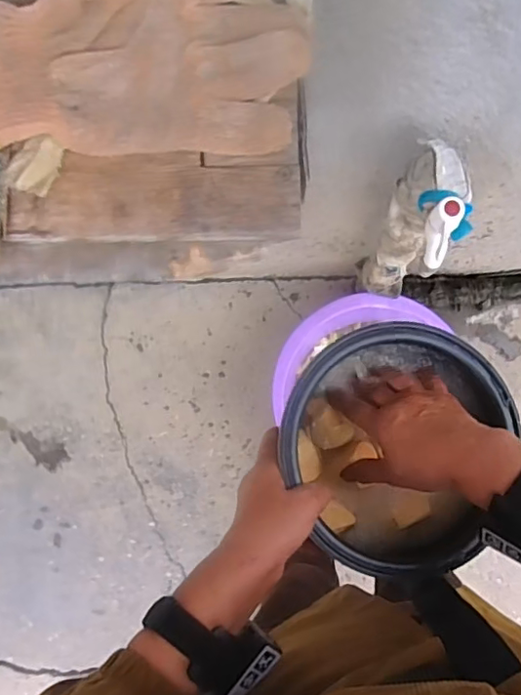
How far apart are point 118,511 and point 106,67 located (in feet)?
3.417

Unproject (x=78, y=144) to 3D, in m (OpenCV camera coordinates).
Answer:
(-0.112, -0.123, 0.380)

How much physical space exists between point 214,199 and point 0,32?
0.157m

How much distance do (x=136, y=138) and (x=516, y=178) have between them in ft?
1.724

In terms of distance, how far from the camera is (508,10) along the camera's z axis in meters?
0.425

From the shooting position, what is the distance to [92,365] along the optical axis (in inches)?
50.27

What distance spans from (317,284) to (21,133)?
0.910 metres

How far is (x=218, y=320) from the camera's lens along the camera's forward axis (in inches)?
49.71

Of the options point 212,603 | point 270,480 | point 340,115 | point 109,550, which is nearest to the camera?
point 212,603

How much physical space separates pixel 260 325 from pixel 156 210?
35.04 inches

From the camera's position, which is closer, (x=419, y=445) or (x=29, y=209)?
(x=29, y=209)

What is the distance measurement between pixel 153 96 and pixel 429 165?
0.960 ft

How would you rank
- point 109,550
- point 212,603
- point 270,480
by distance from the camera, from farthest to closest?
point 109,550
point 270,480
point 212,603

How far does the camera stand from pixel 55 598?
126.6cm

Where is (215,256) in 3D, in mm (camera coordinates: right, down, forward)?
(-29, -58, 389)

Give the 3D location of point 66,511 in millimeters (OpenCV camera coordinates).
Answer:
(-427, 364, 1272)

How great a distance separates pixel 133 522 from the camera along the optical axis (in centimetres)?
125.2

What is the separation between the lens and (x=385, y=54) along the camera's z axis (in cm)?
46.7

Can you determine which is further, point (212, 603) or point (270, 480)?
point (270, 480)

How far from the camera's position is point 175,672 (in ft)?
1.106

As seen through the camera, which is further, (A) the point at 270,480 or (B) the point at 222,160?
(A) the point at 270,480

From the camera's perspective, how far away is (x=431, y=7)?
0.420 m

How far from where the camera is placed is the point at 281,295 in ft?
4.114
